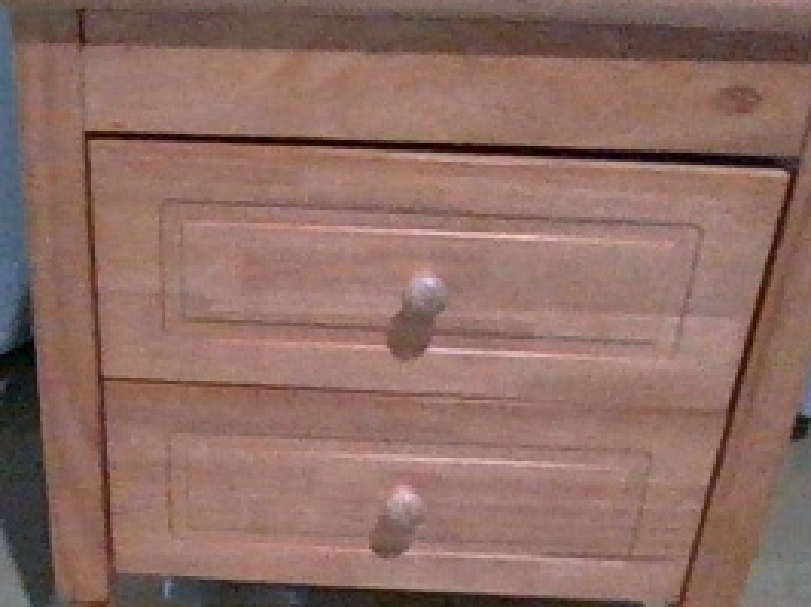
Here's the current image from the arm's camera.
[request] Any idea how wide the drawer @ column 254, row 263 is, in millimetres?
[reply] 134 mm
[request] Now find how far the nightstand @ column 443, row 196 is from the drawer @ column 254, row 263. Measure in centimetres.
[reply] 10.7 cm
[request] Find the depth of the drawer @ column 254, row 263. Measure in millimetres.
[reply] 665 mm
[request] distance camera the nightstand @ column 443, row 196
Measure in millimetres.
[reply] 641 mm
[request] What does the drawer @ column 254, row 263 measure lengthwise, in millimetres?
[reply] 359 mm
